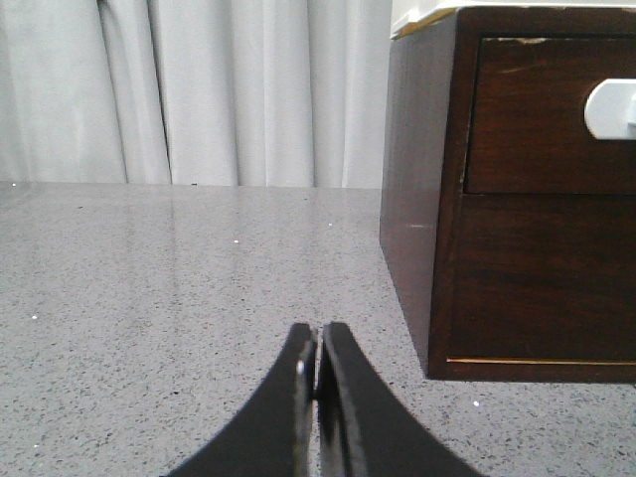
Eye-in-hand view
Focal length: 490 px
**Question:** Please give the horizontal and the vertical move that line up the jaws with the drawer at column 531, row 146. Use centimetres.
**Answer:** 11.3 cm right, then 1.7 cm up

**Question:** how far is the drawer at column 531, row 146 in front of gripper along the direction its pointing
Use centimetres.
**Answer:** around 15.6 cm

